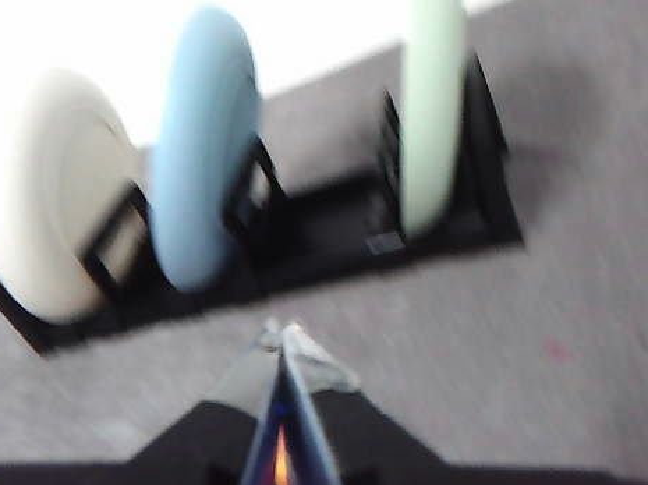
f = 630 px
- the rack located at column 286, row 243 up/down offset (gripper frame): 12 centimeters down
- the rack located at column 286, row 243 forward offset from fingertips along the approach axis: 34 centimeters
